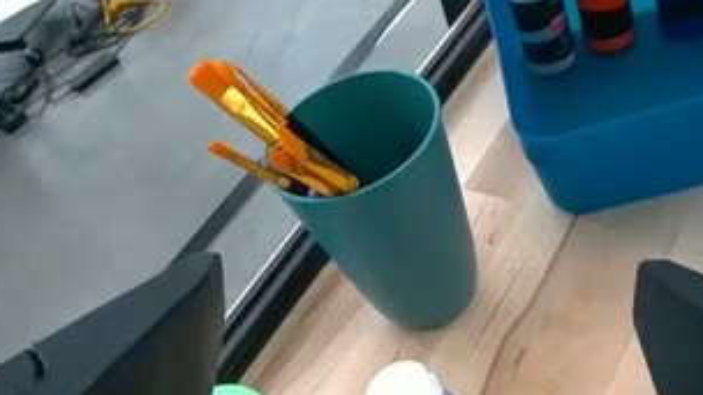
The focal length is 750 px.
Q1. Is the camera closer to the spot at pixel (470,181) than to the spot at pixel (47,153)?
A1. Yes.

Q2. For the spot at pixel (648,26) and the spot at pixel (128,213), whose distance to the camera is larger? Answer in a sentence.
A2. Out of the spot at pixel (648,26) and the spot at pixel (128,213), the one further from the camera is the spot at pixel (128,213).

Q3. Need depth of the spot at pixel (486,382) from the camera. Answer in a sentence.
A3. The spot at pixel (486,382) has a depth from the camera of 0.37m.

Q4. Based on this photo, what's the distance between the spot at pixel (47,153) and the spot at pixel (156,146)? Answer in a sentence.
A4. The spot at pixel (47,153) and the spot at pixel (156,146) sit about 0.47m from each other.

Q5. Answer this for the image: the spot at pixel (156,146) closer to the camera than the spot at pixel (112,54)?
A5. Yes.

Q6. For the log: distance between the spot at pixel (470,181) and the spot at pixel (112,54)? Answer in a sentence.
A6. The distance separating the spot at pixel (470,181) and the spot at pixel (112,54) is roughly 2.52m.

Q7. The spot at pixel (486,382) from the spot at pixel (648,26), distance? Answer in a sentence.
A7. From the spot at pixel (486,382) to the spot at pixel (648,26) it is 0.28m.

